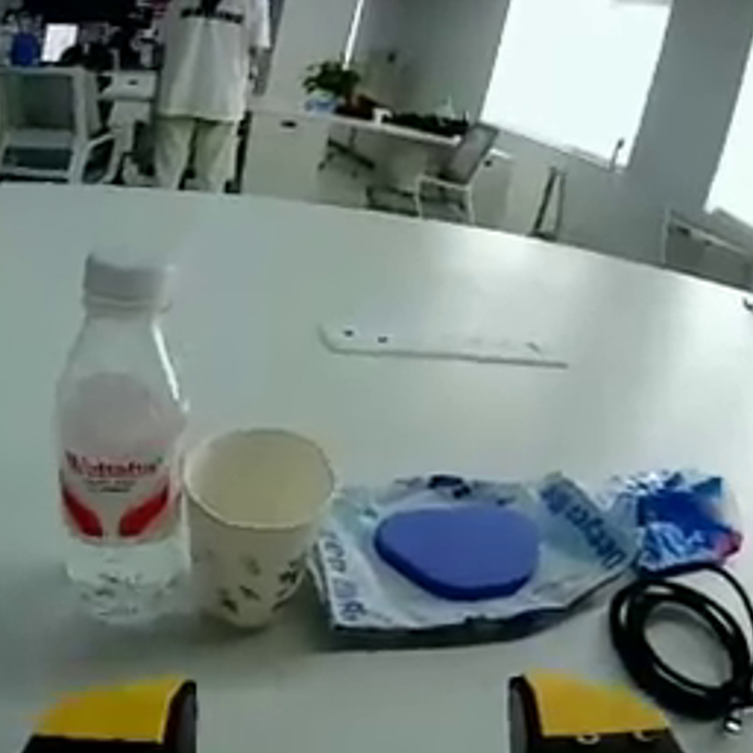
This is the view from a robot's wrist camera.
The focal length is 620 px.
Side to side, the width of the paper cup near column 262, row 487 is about 6 cm.
